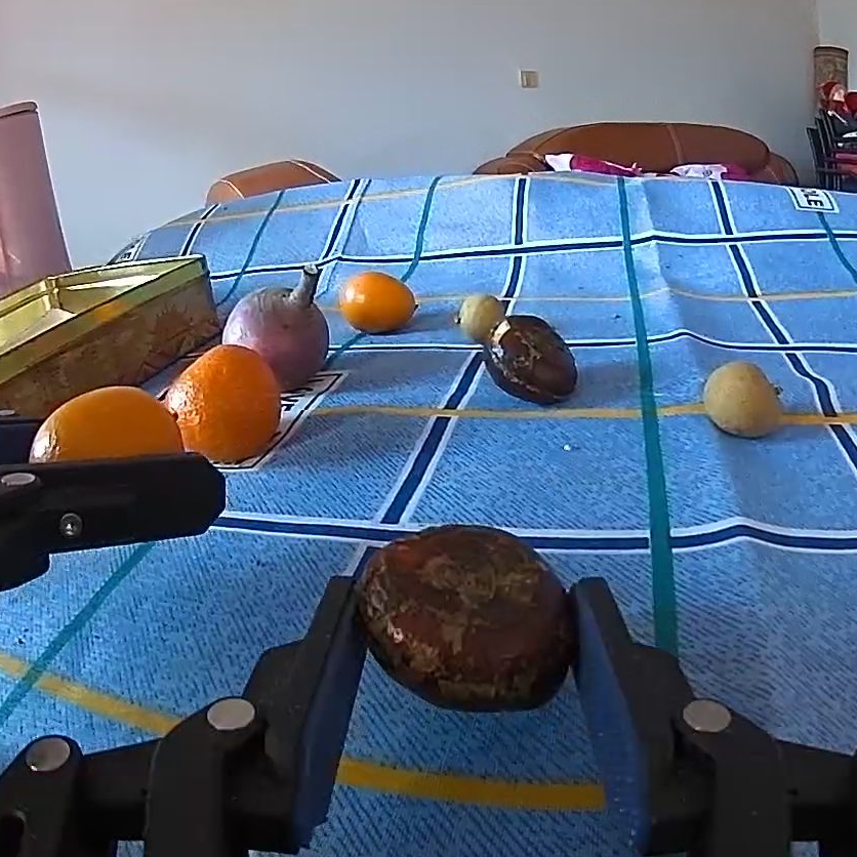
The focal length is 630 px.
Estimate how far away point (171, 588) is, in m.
0.163
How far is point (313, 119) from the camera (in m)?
2.379
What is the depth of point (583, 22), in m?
2.670
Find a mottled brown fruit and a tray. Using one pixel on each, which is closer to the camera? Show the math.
Mottled brown fruit: at (463, 612), depth ≈ 10.2 cm
Tray: at (71, 334), depth ≈ 26.9 cm
Depths: 10.2 < 26.9
Closer to the camera: mottled brown fruit
